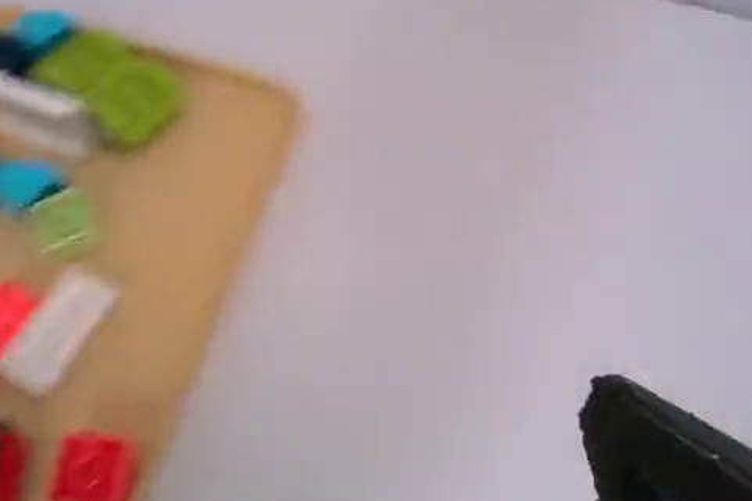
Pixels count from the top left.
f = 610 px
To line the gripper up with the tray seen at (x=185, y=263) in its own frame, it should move 6.1 cm to the left and 12.3 cm down.
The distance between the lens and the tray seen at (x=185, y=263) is 35.8 cm.
